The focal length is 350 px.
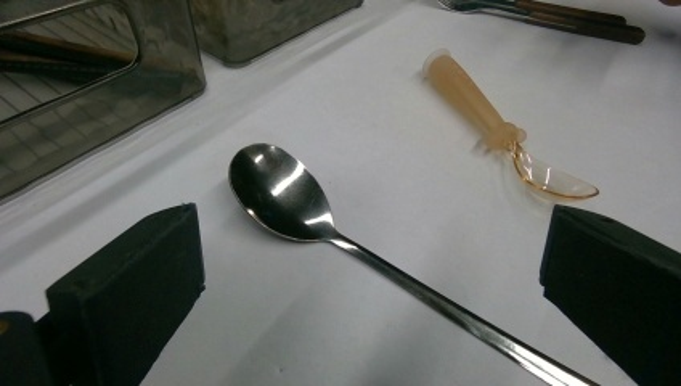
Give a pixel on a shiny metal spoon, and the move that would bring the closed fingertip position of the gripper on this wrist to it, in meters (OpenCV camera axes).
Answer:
(281, 193), offset (-0.034, -0.007, 0.034)

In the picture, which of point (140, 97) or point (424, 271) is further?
point (140, 97)

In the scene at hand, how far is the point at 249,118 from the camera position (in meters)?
0.195

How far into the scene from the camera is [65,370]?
0.051m

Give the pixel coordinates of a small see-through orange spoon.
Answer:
(514, 134)

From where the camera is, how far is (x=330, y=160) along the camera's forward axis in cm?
18.1

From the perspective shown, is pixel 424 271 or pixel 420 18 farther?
pixel 420 18

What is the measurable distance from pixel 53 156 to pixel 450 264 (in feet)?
0.590

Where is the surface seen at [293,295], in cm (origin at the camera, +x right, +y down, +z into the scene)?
(-1.8, 3.9, 13.4)

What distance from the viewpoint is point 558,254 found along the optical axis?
3.16 inches

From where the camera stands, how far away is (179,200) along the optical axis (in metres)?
0.157

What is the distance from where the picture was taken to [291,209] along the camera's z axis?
0.148 meters

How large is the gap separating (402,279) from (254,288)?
59 millimetres

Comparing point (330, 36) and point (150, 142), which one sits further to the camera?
point (330, 36)

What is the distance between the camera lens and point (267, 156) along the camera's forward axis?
151 mm

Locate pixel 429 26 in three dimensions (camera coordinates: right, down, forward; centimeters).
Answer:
(7.4, -13.8, 28.7)

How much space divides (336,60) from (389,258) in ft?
0.500

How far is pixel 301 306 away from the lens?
13.2 cm

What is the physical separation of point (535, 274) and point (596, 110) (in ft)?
0.502
